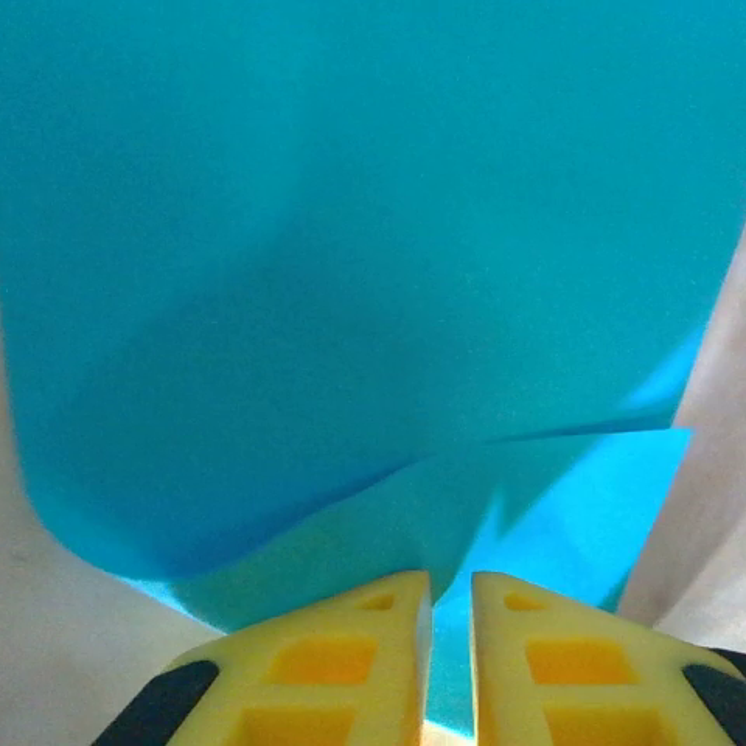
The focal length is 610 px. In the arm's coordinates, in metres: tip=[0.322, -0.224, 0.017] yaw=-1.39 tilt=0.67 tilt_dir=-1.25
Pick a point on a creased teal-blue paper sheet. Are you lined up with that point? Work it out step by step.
Creased teal-blue paper sheet: at (358, 272)
Spot straight below the gripper: (448, 601)
Error right in the image ≈ -0.014 m
Error up in the image ≈ 0.052 m
Image right, in the arm's axes = (cos(yaw), sin(yaw)) = (cos(-1.39), sin(-1.39)) = (0.180, -0.984)
Image up, in the arm's axes = (-sin(yaw), cos(yaw)) = (0.984, 0.180)
Move = error right × image right + error up × image up = -0.014 × (0.180, -0.984) + 0.052 × (0.984, 0.180) = (0.049, 0.023) m
New position = tip + move = (0.322, -0.224) + (0.049, 0.023) = (0.371, -0.201) m
Distance to move = √(0.049² + 0.023²) = 0.054 m
Lined up (within 0.02 m)? 0.054 ≥ 0.02, so no
